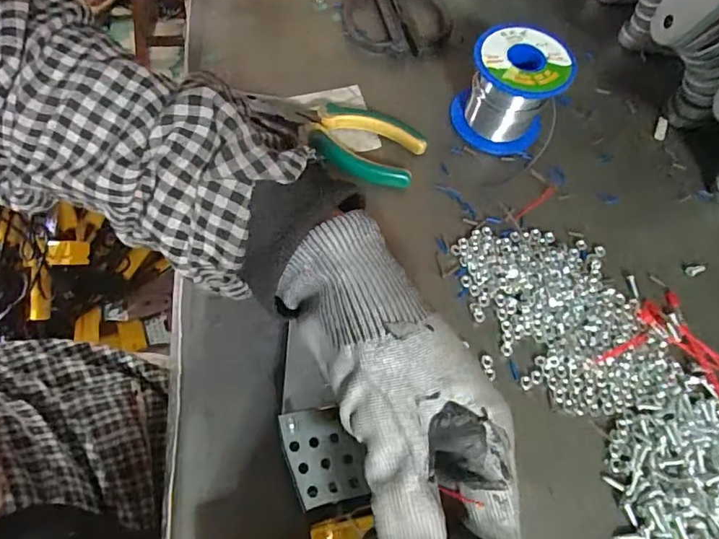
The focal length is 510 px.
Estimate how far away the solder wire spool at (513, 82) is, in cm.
35.7
